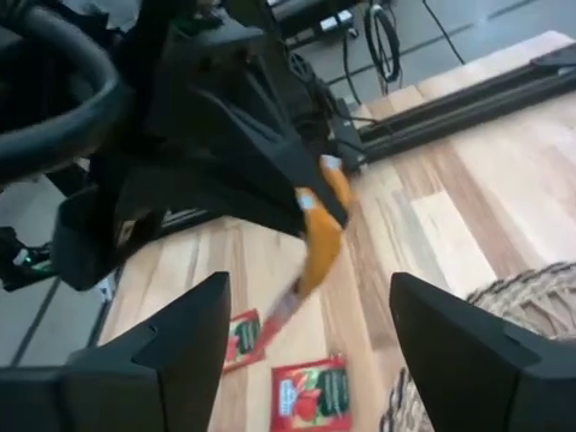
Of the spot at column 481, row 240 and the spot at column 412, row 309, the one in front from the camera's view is the spot at column 412, row 309.
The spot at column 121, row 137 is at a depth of 13.2 cm.
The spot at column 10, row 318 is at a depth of 224.5 cm.
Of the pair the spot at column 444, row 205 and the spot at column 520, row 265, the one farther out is the spot at column 444, row 205.
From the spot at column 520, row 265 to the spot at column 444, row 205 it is 11.4 cm.
